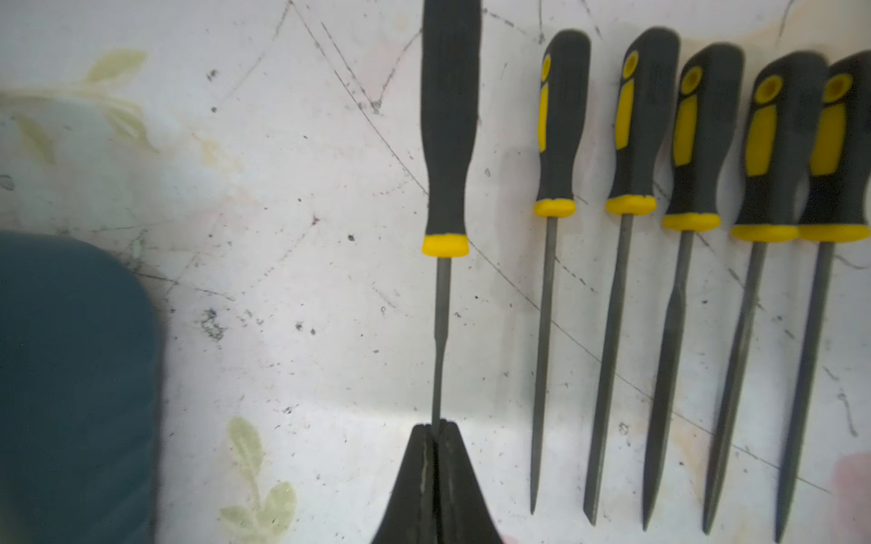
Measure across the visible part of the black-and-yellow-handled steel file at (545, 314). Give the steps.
Physical span ≈ 17.4 cm
Edges: (530, 500), (568, 30)
Apparent span = √((568 − 530)² + (500 − 30)²) = 472 px
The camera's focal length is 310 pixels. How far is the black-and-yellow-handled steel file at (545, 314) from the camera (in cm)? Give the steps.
Distance = focal length × physical span / apparent span = 310 × 17.4 / 472 = 11.4 cm
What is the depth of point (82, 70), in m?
0.133
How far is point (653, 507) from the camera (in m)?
0.128
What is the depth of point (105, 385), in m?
0.104
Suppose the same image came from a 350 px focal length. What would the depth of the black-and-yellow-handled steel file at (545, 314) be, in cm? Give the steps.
Distance = focal length × physical span / apparent span = 350 × 17.4 / 472 = 12.9 cm
